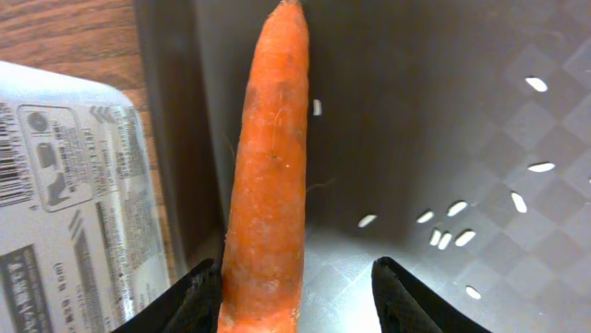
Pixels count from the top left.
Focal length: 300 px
For a straight-on approach to the carrot at 263,253, what lateral and vertical repositioning does the gripper need first?
0.9 centimeters left, 1.3 centimeters up
